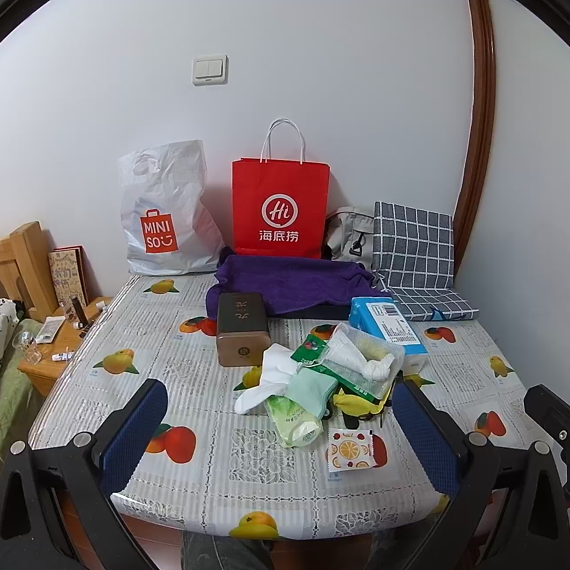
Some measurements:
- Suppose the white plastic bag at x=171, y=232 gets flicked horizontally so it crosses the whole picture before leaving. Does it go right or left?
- right
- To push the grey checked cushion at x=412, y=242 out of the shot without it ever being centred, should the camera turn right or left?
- left
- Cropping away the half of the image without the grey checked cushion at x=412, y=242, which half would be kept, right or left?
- right
